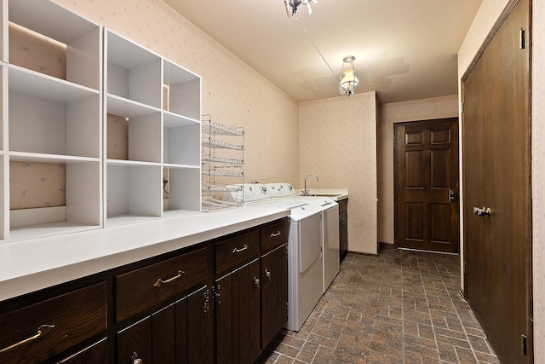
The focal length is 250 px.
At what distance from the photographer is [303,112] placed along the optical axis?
4.46m

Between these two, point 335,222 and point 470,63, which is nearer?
point 470,63

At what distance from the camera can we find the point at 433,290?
8.69 feet

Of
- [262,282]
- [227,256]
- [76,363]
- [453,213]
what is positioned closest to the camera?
[76,363]

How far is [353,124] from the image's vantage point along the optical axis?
402 centimetres

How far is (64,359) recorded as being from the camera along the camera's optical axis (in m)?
0.65

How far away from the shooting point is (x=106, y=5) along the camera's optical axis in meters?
1.49

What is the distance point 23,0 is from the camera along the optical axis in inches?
40.2

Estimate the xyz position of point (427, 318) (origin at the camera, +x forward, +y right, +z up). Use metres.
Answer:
(2.11, 1.30, -1.14)

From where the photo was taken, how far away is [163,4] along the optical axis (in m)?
1.86

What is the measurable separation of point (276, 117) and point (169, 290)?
307 cm

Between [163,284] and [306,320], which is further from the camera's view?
[306,320]

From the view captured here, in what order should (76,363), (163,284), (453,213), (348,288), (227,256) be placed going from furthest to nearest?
1. (453,213)
2. (348,288)
3. (227,256)
4. (163,284)
5. (76,363)

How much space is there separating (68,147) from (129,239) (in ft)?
2.41

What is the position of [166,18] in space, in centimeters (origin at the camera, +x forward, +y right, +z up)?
(189, -80, 123)

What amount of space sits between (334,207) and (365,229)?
136 centimetres

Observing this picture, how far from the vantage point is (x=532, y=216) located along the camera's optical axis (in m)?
1.17

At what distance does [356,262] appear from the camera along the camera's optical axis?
3578 mm

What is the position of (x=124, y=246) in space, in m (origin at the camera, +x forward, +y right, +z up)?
(0.81, -0.48, -0.21)

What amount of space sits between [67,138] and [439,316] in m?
2.95

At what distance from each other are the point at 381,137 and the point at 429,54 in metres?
1.92

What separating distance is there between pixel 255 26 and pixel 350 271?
9.64ft
